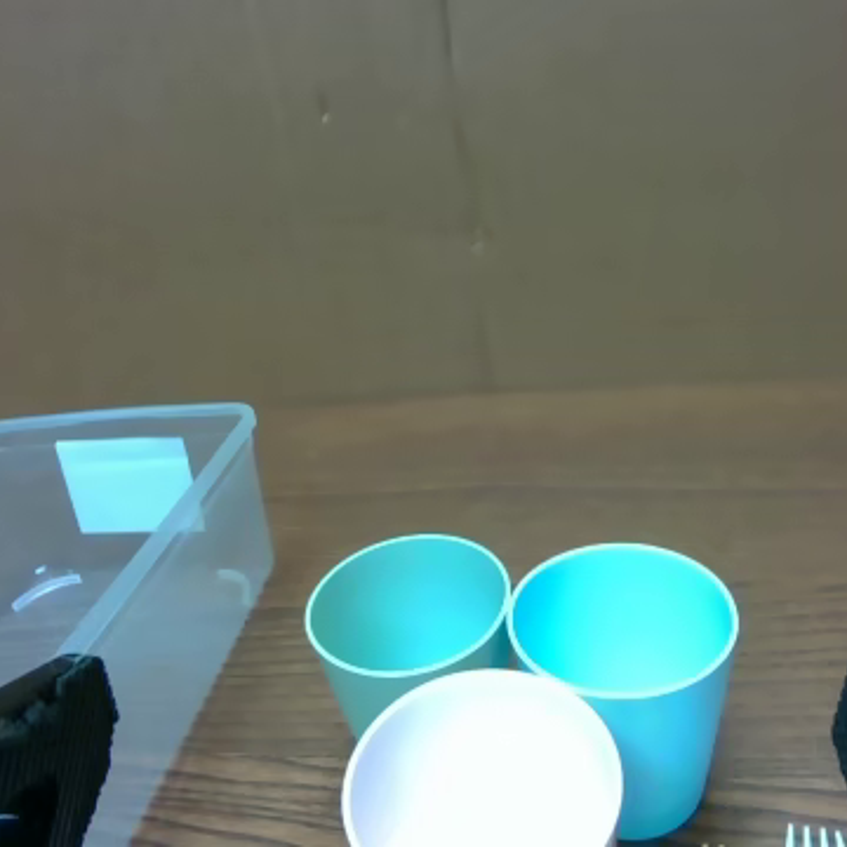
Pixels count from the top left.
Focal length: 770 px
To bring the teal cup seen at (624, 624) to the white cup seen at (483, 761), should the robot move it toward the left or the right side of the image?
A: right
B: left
B
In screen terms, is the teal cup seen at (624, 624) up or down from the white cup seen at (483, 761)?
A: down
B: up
B
